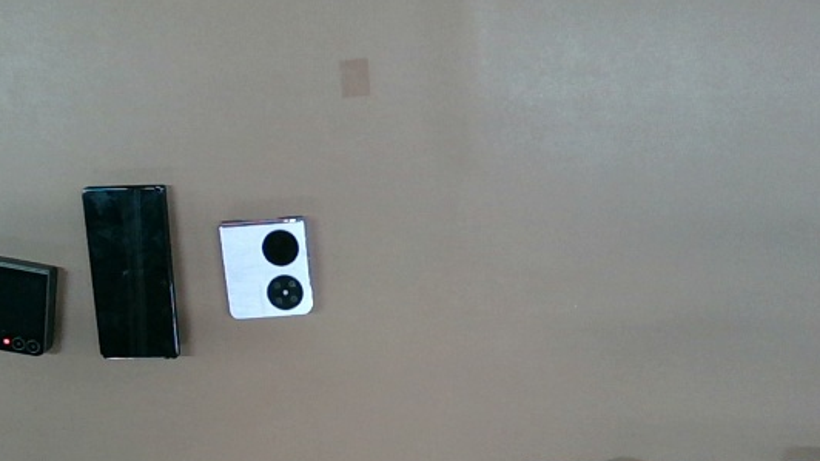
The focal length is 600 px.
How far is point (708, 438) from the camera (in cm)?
57.8
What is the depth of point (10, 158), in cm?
51.4
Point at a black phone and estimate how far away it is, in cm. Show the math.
Position in the image: (127, 225)
Edges: (123, 185), (138, 356)
Size in pixels = √((138 - 123)² + (356 - 185)²) = 172 px
True size ≈ 15.3 cm
Depth = focal length × true size / size in pixels = 600 × 15.3 / 172 = 53.4 cm
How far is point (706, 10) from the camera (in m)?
0.484
